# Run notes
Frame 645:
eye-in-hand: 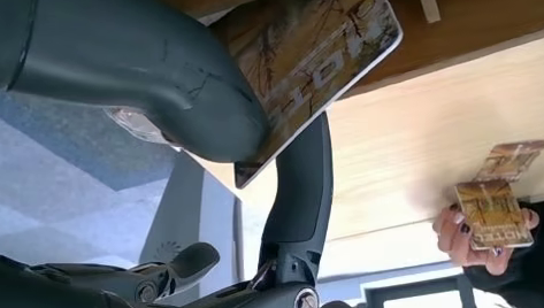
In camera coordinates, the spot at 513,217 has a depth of 49.9 cm.
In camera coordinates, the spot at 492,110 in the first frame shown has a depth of 41.6 cm.
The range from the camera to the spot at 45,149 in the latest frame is 176.2 cm.
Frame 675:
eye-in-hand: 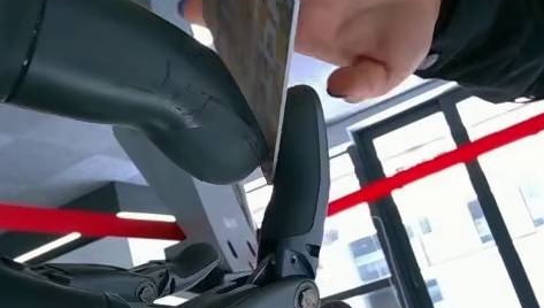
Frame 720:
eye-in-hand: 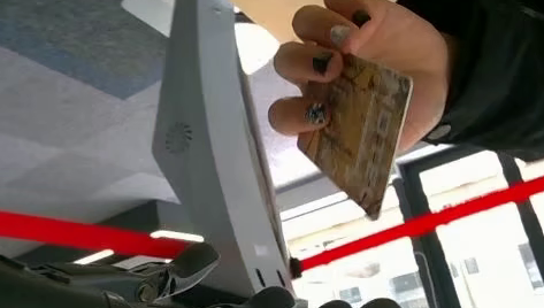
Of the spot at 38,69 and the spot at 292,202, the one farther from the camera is the spot at 292,202.
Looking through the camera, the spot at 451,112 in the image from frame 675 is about 342.9 cm away.
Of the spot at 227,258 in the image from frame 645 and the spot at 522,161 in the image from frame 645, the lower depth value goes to the spot at 522,161 in the image from frame 645.
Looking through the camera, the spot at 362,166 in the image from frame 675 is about 354.3 cm away.
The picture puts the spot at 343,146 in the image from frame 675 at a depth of 348.8 cm.
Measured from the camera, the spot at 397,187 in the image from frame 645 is 53.0 cm away.
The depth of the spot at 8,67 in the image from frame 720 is 170.3 cm.
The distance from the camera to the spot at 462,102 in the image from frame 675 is 349.8 cm.
